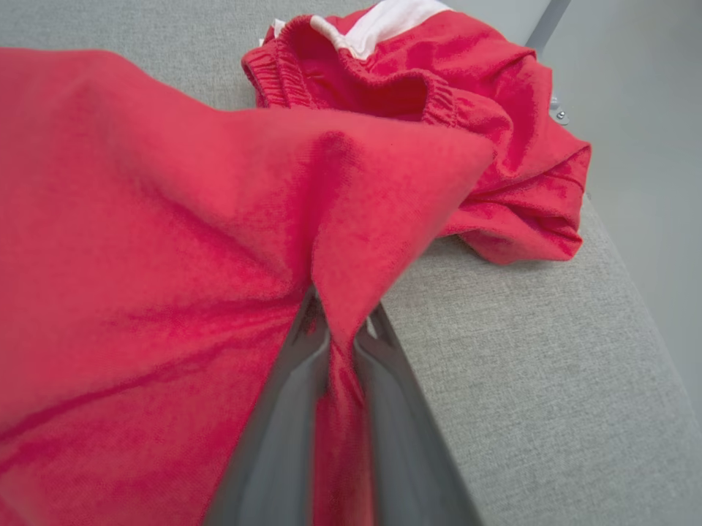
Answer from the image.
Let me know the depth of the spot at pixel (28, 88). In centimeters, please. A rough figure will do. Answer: 12 centimeters
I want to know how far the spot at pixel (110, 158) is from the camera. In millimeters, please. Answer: 112 millimeters
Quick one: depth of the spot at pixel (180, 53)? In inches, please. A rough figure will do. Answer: 8 inches
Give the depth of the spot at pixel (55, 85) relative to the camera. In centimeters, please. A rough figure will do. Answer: 11 centimeters
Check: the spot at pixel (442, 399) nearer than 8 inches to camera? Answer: yes
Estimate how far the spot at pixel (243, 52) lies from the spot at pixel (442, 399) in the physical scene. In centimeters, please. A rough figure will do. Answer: 23 centimeters
